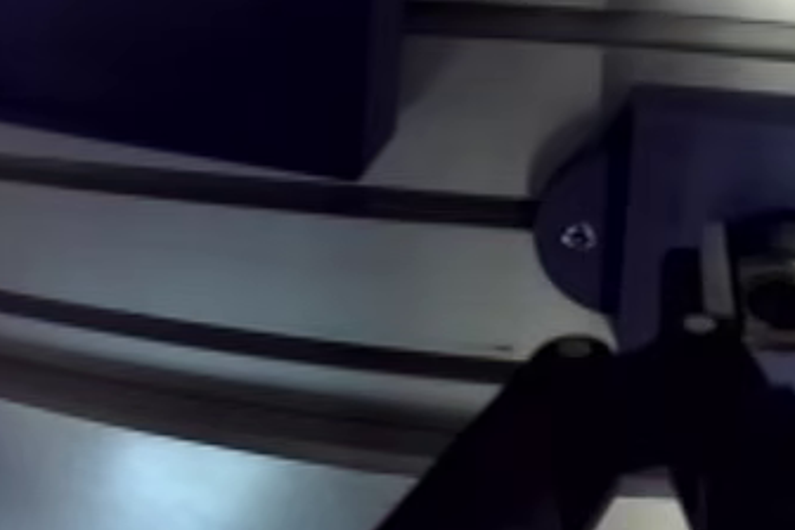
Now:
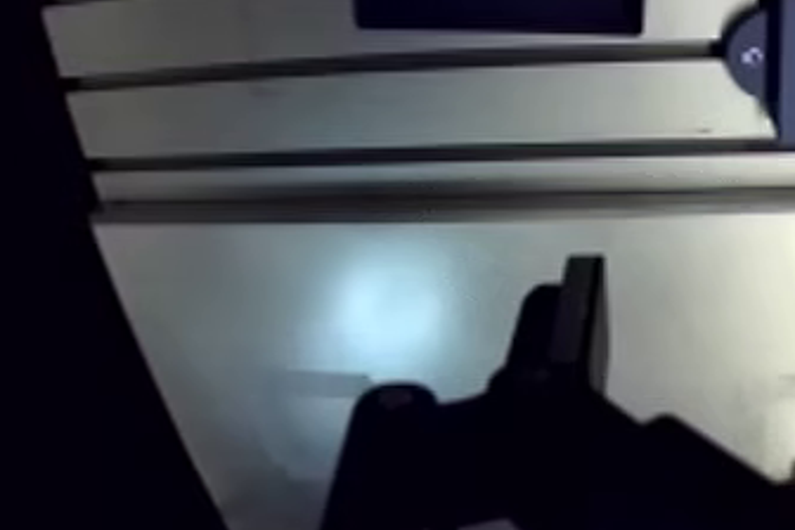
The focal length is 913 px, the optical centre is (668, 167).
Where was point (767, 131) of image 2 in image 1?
hidden
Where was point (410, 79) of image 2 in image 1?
[64, 199]
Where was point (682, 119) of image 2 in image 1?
[465, 326]
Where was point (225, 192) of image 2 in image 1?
out of view
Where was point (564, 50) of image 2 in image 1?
[276, 186]
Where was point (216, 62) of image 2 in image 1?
out of view
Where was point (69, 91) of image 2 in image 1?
out of view
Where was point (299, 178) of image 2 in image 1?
out of view
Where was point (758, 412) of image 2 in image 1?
out of view
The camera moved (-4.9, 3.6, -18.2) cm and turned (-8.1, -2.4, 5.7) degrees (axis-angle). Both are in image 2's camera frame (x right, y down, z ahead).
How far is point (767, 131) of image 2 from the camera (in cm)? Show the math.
Same point in image 1: hidden, so can't triangulate
Depth ~ 43.6 cm
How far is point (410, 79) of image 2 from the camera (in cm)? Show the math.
Same point in image 1: (64, 199)
Lens distortion: too large to triangulate
Depth ~ 41.9 cm
